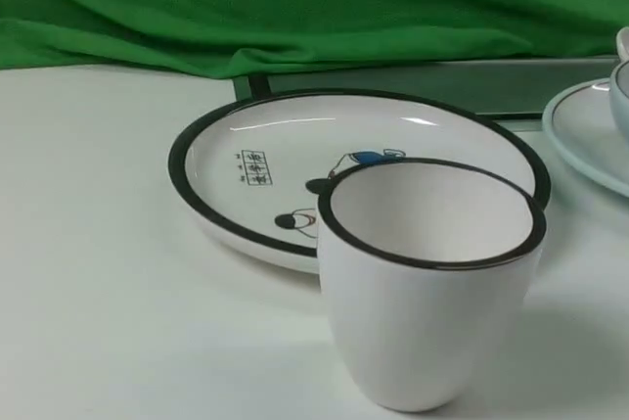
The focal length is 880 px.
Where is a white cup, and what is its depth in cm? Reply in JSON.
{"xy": [433, 228], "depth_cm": 33.3}
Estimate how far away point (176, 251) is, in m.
0.41
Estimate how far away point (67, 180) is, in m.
0.46
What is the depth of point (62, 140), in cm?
49.5
